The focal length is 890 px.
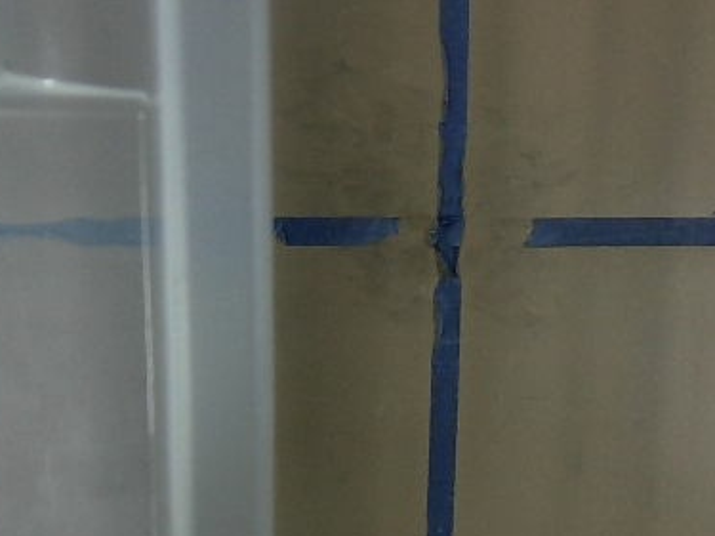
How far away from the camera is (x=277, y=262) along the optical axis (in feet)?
1.020

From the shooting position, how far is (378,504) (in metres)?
0.327

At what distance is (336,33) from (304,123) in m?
0.031

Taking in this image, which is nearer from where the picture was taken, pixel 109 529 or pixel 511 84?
pixel 511 84

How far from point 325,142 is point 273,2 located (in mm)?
48

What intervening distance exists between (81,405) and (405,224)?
0.132m

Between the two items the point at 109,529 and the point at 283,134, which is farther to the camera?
the point at 109,529

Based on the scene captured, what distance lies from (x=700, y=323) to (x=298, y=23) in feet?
0.582

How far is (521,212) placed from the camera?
31.1cm

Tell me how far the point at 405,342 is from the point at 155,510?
11.1 cm

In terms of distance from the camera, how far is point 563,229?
12.30 inches

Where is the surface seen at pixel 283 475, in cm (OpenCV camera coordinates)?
(-2.7, 7.7, 32.4)

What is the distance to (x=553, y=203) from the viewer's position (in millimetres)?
311

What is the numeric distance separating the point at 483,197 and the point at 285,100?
76mm

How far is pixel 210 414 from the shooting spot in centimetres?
31.9

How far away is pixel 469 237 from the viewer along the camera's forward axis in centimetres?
31.2

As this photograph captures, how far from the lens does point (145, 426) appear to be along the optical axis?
319 mm

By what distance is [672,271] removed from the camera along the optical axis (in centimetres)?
31.6

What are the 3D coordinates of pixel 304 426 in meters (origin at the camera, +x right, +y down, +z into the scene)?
(-0.019, 0.058, 0.321)

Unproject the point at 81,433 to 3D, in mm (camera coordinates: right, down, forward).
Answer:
(-99, 60, 319)
